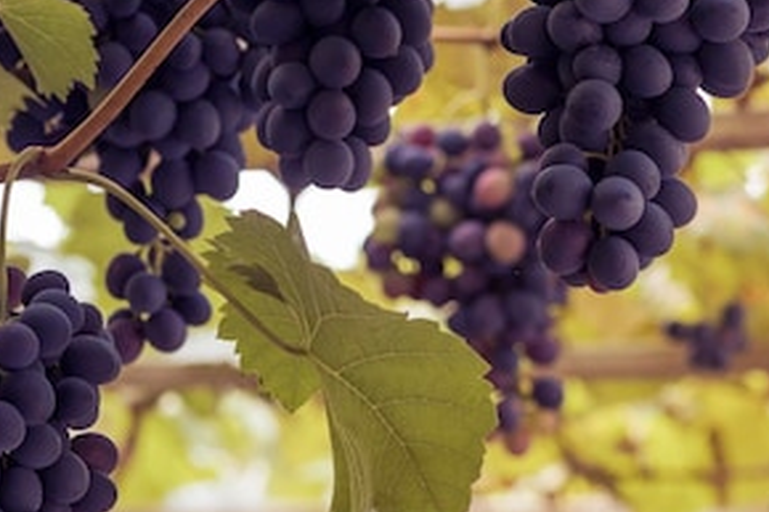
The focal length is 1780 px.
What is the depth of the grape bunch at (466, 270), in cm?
165.0
